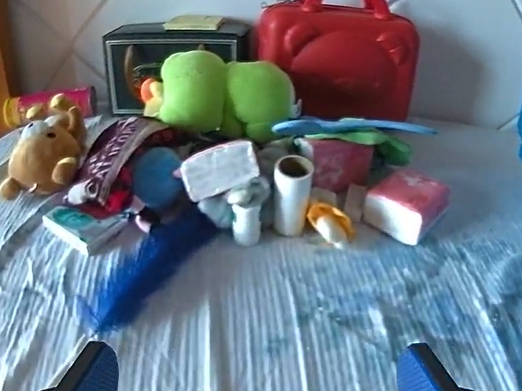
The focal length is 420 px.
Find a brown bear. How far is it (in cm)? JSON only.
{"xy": [48, 157], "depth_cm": 55.1}
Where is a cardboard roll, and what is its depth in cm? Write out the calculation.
Location: (291, 194)
Edge pixels: (293, 154), (293, 236)
Apparent size = 236 - 154 = 82 px
True size: about 10.6 cm
Distance = focal length * true size / apparent size = 420 * 10.6 / 82 = 54.3 cm
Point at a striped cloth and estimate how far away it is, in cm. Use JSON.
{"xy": [267, 313], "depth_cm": 44.6}
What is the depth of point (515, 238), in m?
0.56
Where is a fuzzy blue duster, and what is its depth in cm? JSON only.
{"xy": [152, 272], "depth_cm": 47.6}
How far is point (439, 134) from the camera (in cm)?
81.8
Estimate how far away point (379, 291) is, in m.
0.47
